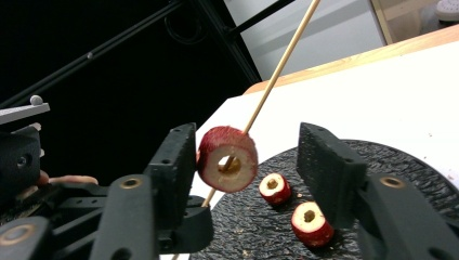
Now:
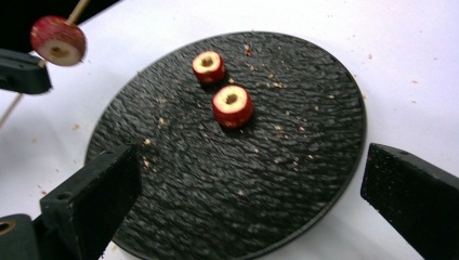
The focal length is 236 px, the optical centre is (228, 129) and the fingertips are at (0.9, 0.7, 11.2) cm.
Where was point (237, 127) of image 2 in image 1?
[325, 244]
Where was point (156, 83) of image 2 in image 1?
[230, 215]
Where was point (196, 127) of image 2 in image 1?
[282, 253]
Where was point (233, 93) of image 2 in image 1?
[309, 209]
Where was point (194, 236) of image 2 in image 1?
out of view
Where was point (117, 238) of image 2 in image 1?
out of view
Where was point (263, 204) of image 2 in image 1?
out of view
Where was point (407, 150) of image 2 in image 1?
out of view
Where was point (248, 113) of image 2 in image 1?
[330, 227]
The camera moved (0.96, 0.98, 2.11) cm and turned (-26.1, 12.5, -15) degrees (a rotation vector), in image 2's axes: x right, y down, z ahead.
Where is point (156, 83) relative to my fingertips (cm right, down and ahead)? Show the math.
Match in image 1: (230, 215)
Lens distortion: small
With the camera's turn undone = (230, 215) rotated by (26.1, -12.5, 15) degrees = (171, 96)
Parallax in x = 171 - 156 = 15 px
Pixels from centre = 171 - 228 = -57 px
Depth = (focal length * move right - pixels from centre * move ahead) / parallax = (236 * 0.96 - (-57) * 2.11) / 15 = (226.56 - (-120.27)) / 15 = 346.83 / 15 = 23.1 cm
Right of the camera = (x - centre x) * depth / focal length = (156 - 228) * 23.1 / 236 = -7.0 cm
Down from the camera = (y - centre y) * depth / focal length = (83 - 129) * 23.1 / 236 = -4.5 cm
Offset = (right, down, depth) - fingertips = (-7.0, -4.5, 23.1) - (0.9, 0.7, 11.2) = (-7.9, -5.2, 11.9) cm
Between the fingers? no
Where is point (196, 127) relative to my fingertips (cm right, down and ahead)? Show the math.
Match in image 1: (282, 253)
Lens distortion: small
With the camera's turn undone = (282, 253) rotated by (26.1, -12.5, 15) degrees = (210, 137)
Parallax in x = 210 - 196 = 14 px
Pixels from centre = 210 - 228 = -18 px
Depth = (focal length * move right - pixels from centre * move ahead) / parallax = (236 * 0.96 - (-18) * 2.11) / 14 = (226.56 - (-37.98)) / 14 = 264.54 / 14 = 18.9 cm
Right of the camera = (x - centre x) * depth / focal length = (196 - 228) * 18.9 / 236 = -2.6 cm
Down from the camera = (y - centre y) * depth / focal length = (127 - 129) * 18.9 / 236 = -0.2 cm
Offset = (right, down, depth) - fingertips = (-2.6, -0.2, 18.9) - (0.9, 0.7, 11.2) = (-3.5, -0.9, 7.7) cm
Between the fingers? no
